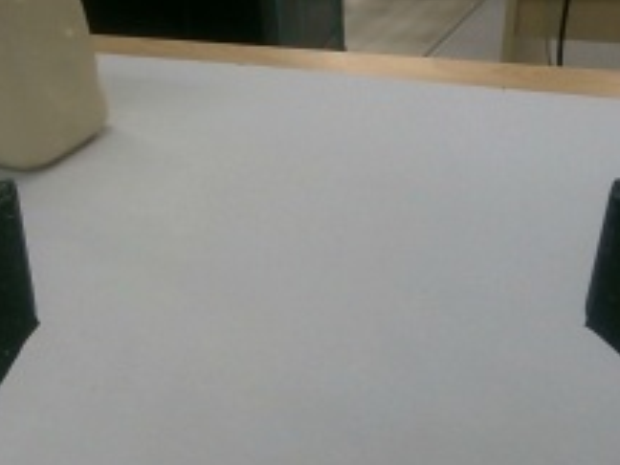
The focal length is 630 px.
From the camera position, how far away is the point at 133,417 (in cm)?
21.0

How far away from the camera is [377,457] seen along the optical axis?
191mm

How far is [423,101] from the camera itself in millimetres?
407

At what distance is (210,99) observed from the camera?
1.453 feet

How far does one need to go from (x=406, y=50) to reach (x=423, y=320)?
8.433 feet

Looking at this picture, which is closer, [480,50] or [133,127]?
[133,127]

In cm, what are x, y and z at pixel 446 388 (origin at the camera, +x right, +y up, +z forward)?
(4.5, -5.2, 21.1)

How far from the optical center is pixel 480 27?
2.83m

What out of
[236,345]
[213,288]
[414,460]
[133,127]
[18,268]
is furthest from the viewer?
[133,127]

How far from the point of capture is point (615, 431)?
19.3 centimetres

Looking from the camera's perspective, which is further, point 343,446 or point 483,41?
point 483,41

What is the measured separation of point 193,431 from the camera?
20.4 centimetres

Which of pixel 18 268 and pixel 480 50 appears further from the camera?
pixel 480 50

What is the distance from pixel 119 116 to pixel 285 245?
0.21m

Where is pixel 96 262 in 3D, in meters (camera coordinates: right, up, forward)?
(-0.100, -0.014, 0.286)

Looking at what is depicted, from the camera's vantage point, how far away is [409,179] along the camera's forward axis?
328 mm

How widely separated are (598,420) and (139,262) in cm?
19.3

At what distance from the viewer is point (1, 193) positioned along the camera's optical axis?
3.34 inches

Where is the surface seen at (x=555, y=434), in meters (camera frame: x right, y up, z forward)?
(0.073, -0.061, 0.194)

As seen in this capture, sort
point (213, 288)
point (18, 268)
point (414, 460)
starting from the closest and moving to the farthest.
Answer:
point (18, 268), point (414, 460), point (213, 288)

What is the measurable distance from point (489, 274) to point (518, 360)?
0.155 ft

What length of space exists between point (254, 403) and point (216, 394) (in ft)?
0.05

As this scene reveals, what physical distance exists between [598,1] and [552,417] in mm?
1502
